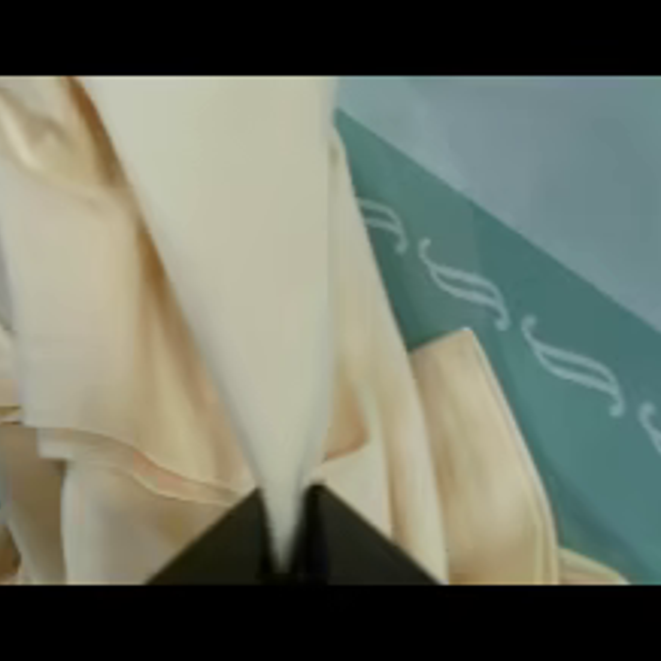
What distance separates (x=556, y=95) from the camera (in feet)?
0.569

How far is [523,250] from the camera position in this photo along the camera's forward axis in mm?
180

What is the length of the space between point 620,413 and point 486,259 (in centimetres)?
5.0

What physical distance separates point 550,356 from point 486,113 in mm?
63

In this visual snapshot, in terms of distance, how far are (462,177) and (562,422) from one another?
0.223 feet

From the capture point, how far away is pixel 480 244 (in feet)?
0.607

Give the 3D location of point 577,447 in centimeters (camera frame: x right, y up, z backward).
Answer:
(6.2, -3.0, -17.9)

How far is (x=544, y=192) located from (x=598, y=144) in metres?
0.015

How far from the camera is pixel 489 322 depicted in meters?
0.186

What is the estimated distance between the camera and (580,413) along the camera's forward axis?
177mm

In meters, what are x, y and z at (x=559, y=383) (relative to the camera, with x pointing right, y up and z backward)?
(0.057, -0.013, -0.179)

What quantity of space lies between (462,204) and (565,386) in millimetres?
54

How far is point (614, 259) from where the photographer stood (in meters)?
0.171

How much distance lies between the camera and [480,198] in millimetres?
184

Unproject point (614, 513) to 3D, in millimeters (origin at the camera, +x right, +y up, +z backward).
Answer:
(70, -46, -176)

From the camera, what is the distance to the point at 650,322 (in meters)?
0.168

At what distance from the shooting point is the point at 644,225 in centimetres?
16.8

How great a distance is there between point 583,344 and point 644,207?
3.4 centimetres
